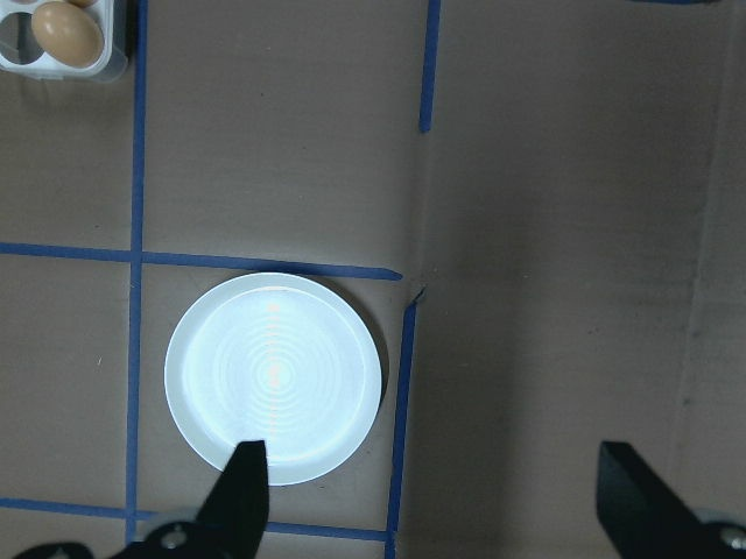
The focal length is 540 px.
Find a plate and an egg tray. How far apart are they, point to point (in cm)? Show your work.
Plate: pixel (273, 361), depth ~ 45.8 cm
Egg tray: pixel (110, 20), depth ~ 41.2 cm
Gap across the image ~ 29.3 cm
Depth gap = 45.8 - 41.2 = 4.6 cm
Distance = sqrt(gap across the image**2 + depth gap**2) = sqrt(29.3**2 + 4.6**2) = 29.7 cm
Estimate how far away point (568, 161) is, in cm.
43.5
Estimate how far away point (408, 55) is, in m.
0.43
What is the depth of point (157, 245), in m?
0.46
